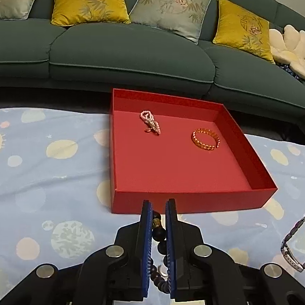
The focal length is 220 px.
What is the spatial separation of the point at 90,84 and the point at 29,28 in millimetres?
422

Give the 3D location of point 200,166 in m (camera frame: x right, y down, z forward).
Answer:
(0.081, 0.024, 0.378)

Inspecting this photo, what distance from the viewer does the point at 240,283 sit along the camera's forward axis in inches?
2.18

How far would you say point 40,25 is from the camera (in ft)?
2.805

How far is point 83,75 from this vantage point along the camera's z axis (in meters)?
0.823

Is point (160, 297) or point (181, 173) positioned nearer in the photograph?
point (160, 297)

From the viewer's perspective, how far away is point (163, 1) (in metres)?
1.040

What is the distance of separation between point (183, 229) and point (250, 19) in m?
1.517

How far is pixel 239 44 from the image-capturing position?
1.152 m

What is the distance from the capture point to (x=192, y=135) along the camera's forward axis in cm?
42.6

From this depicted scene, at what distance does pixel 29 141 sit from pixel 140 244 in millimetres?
319

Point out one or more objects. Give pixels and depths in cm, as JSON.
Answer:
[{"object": "teal sofa", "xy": [123, 53], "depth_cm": 82.4}]

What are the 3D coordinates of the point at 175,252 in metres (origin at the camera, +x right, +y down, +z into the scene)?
(0.008, 0.036, 0.076)

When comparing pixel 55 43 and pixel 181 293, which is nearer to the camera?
pixel 181 293

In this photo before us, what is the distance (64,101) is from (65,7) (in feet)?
1.659

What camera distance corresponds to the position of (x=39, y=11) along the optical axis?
981 mm

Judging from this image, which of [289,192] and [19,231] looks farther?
[289,192]

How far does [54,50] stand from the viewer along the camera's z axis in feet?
2.508
